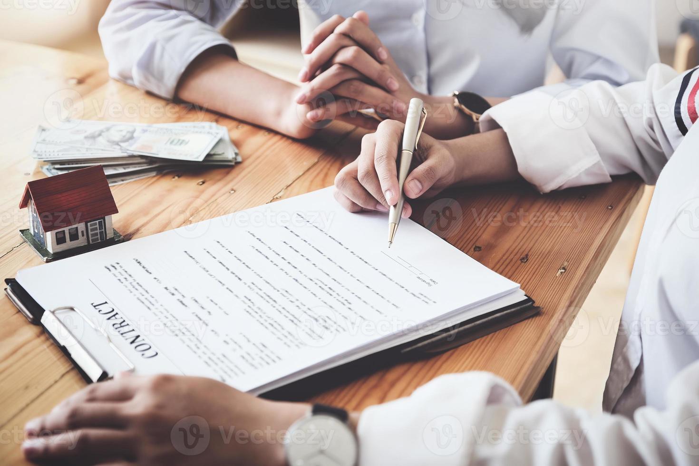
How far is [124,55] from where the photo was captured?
1.06 metres

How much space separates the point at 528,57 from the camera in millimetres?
1235

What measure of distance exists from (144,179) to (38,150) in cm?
17

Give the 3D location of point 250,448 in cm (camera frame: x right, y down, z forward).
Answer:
(-8, 17, 44)

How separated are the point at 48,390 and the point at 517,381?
0.42 metres

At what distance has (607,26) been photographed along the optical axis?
106cm

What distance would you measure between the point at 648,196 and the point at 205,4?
171 centimetres

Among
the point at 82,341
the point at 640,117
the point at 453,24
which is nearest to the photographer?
the point at 82,341

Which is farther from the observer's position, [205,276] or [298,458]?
[205,276]

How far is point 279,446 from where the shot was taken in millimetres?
448

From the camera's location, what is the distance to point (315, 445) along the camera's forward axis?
1.44 feet

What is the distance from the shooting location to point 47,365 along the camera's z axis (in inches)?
20.0

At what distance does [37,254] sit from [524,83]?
1.06 m

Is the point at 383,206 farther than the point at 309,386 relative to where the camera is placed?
Yes

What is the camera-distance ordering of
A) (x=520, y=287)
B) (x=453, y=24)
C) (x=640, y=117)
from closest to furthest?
(x=520, y=287)
(x=640, y=117)
(x=453, y=24)

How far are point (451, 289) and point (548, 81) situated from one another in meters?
2.32

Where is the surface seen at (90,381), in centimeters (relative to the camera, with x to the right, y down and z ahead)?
(-23, 13, 49)

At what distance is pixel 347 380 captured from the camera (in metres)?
0.50

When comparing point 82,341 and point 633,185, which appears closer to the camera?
point 82,341

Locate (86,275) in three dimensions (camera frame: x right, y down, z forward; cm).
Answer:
(-28, 5, 60)

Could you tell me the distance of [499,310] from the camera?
1.94 feet

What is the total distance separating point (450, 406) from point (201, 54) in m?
0.88

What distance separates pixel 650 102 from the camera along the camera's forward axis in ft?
2.76
